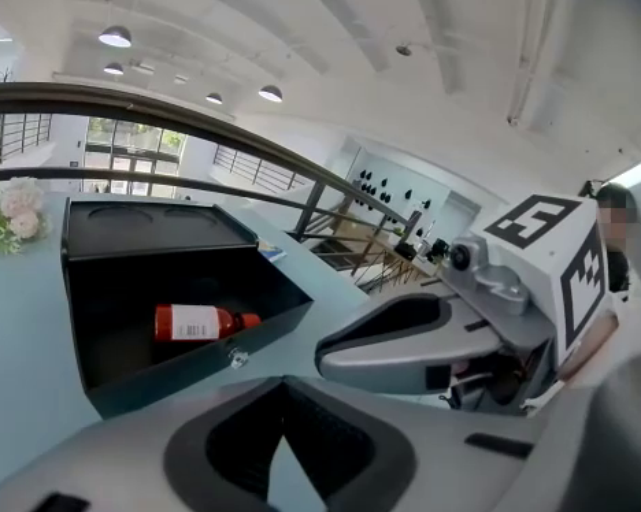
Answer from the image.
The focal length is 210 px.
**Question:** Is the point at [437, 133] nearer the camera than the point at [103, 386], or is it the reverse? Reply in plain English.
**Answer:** The closer one is the point at [103, 386].

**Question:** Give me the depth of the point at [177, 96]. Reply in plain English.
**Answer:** Looks like 4.04 m.

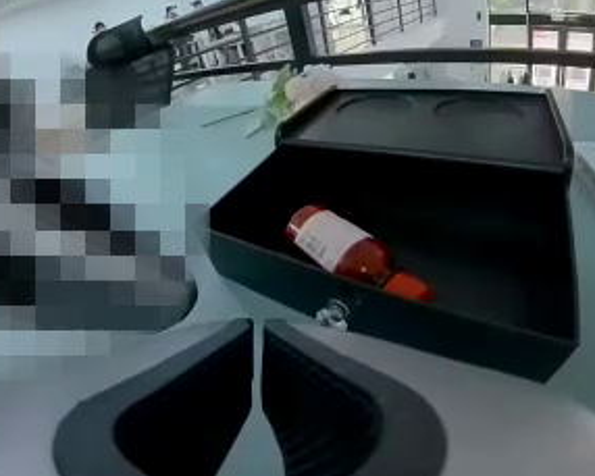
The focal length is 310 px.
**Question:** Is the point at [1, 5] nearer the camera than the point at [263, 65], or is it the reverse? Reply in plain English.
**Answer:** The closer one is the point at [263, 65].

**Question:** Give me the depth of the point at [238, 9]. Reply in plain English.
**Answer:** Looks like 0.78 m.

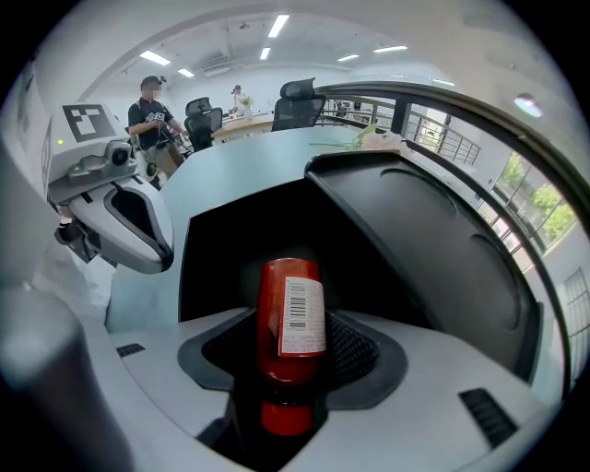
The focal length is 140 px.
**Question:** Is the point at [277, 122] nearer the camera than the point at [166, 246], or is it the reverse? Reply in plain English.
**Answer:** The closer one is the point at [166, 246].

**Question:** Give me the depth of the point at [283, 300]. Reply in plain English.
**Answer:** Looks like 0.08 m.

